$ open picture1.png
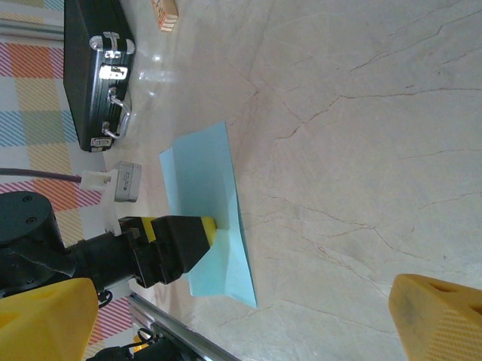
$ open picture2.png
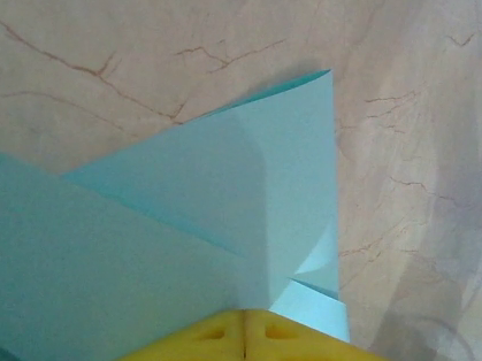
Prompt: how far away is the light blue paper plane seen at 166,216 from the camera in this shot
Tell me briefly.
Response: It's 7.5 centimeters away.

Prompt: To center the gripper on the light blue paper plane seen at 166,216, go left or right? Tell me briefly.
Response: The answer is left.

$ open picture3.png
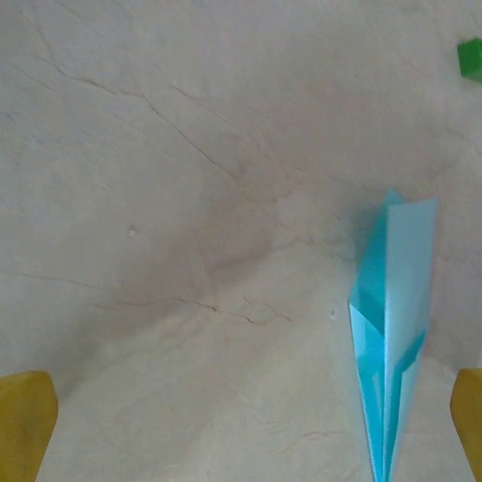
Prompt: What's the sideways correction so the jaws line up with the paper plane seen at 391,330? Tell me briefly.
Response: From here, 8.8 centimeters to the right.

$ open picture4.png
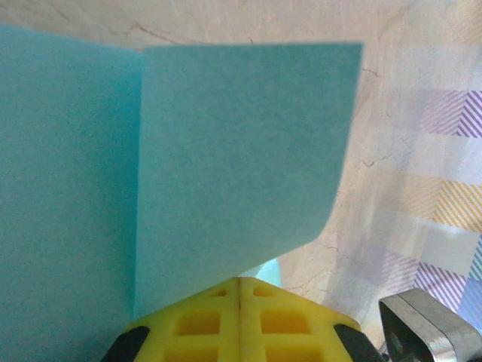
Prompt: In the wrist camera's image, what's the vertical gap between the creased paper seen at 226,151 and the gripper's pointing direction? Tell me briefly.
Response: That's 5.0 centimeters up, gripper frame.

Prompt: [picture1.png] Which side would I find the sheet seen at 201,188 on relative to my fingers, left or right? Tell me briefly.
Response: Left!

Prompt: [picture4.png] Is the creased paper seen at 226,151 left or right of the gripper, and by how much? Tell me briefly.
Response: My estimate is 0.3 centimeters to the left.

